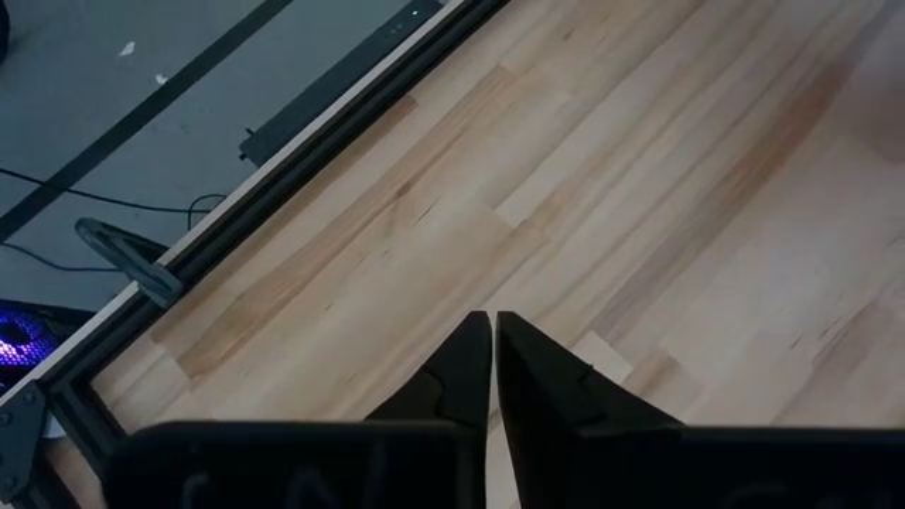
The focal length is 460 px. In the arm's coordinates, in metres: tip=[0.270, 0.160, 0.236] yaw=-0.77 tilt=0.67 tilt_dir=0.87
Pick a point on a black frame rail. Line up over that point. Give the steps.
Black frame rail: pixel (61, 393)
Going straight down, the gripper lands at: (489, 387)
Error right in the picture ≈ -0.325 m
Error up in the picture ≈ -0.005 m
Picture right, in the arm's axes = (cos(yaw), sin(yaw)) = (cos(-0.77), sin(-0.77)) = (0.718, -0.696)
Picture up, in the arm's axes = (-sin(yaw), cos(yaw)) = (0.696, 0.718)
Move = error right × picture right + error up × picture up = -0.325 × (0.718, -0.696) + (-0.005) × (0.696, 0.718) = (-0.237, 0.223) m
Target = tip + move = (0.270, 0.160) + (-0.237, 0.223) = (0.033, 0.383) m
Length of the move = √((-0.237)² + 0.223²) = 0.325 m
Lined up before moving (within 0.02 m)? 0.325 ≥ 0.02, so no
